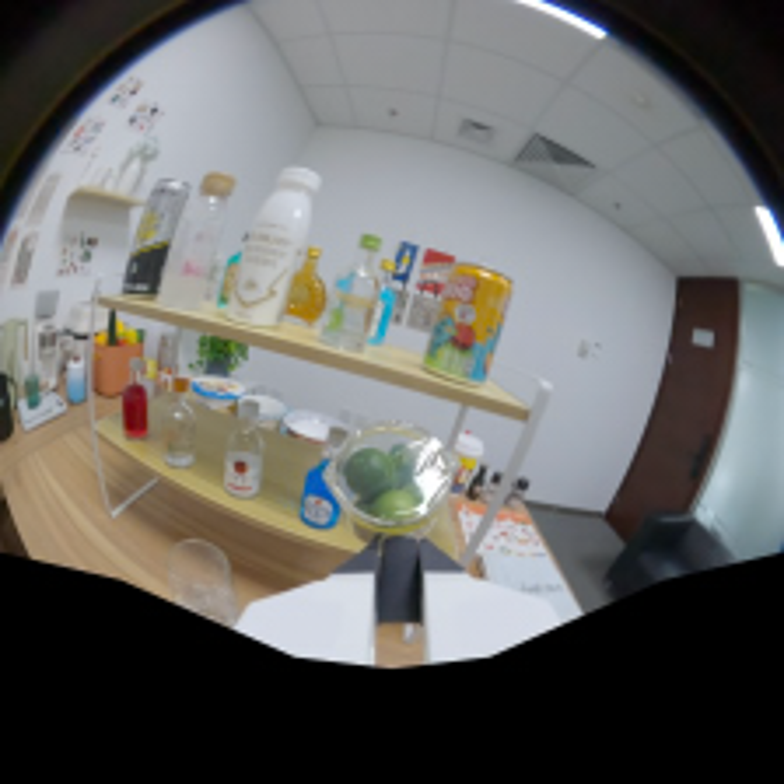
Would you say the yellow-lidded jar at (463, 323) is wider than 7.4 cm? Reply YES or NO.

NO

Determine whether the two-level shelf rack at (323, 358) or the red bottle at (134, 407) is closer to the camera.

The two-level shelf rack is nearer the lens.

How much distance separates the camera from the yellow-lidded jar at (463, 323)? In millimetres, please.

The camera is 219 mm from the yellow-lidded jar at (463, 323).

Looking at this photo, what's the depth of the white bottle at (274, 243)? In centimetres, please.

21.1 cm from the camera.

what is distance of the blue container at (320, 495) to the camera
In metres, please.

The depth is 0.257 m.

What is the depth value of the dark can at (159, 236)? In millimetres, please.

Its depth is about 220 mm.

